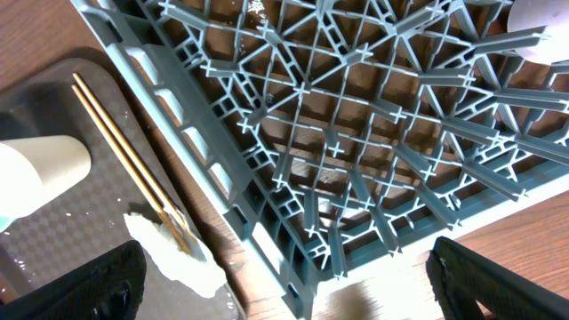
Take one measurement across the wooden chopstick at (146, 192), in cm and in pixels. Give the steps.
Real size ≈ 23.9 cm
Endpoints: (72, 85), (188, 252)
Apparent size = √((188 - 72)² + (252 - 85)²) = 203 px
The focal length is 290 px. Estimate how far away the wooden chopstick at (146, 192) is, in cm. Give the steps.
Distance from the camera = focal length · real size / apparent size = 290 · 23.9 / 203 = 34.1 cm
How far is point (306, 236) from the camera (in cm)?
35.3
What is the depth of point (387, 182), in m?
0.316
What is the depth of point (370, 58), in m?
0.288
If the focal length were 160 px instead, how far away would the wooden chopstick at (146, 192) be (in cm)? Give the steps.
Distance from the camera = focal length · real size / apparent size = 160 · 23.9 / 203 = 18.8 cm
